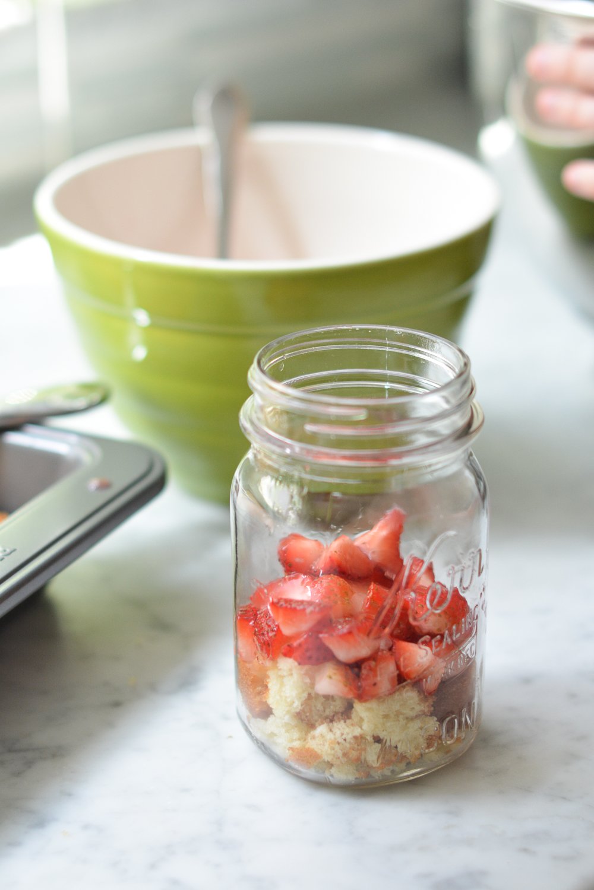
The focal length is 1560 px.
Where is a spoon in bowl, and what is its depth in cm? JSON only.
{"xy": [226, 142], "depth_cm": 74.2}
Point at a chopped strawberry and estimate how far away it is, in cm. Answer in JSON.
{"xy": [384, 542], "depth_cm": 51.5}
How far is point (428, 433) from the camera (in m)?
0.504
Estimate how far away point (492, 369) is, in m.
0.800
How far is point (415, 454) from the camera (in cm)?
49.8
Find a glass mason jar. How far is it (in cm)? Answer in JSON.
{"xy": [360, 553], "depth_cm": 51.3}
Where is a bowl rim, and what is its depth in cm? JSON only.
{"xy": [265, 136], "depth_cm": 76.8}
